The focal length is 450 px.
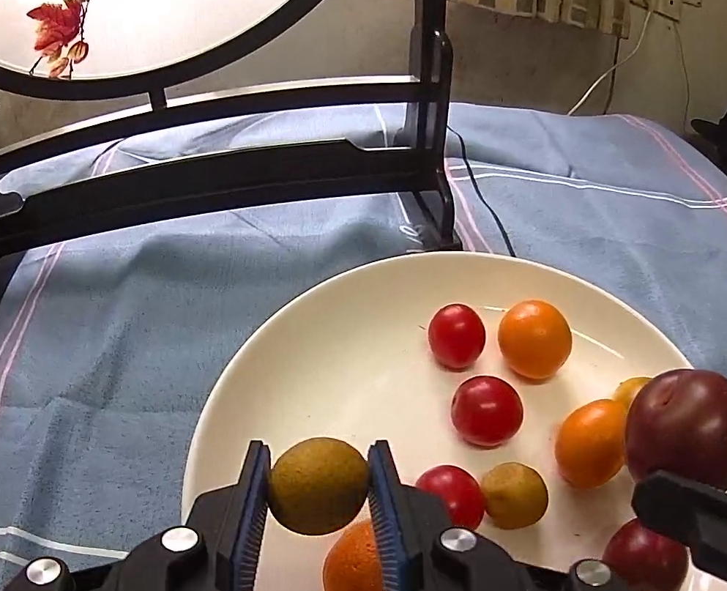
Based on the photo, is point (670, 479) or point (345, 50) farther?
point (345, 50)

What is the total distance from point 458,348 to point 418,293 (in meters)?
0.043

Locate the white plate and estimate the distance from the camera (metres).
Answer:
(323, 332), 0.217 metres

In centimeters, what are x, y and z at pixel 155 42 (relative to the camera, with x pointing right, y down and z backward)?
(-11.5, -15.2, -21.3)

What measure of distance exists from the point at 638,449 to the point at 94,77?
31.0 cm

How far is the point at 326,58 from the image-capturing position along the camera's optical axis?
86.3 cm

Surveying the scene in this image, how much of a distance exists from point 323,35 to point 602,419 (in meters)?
0.907

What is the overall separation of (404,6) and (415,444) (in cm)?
90.5

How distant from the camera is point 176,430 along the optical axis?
20.1 cm

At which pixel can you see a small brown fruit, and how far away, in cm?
(512, 494), 15.5 cm

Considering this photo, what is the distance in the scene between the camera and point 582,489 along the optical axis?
0.176 meters

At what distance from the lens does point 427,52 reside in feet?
0.807

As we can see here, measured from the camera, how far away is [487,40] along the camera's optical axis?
85.1 centimetres

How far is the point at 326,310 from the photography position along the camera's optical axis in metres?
0.220

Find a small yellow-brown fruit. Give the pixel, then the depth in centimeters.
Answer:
(315,485), 9.9 centimeters

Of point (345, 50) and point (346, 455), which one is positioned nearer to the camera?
point (346, 455)

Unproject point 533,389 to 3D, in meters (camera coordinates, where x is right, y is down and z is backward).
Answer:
(0.088, 0.046, -0.217)

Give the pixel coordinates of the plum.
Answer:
(685, 425)

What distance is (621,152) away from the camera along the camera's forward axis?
45.4cm

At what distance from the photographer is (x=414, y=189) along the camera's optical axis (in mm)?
307
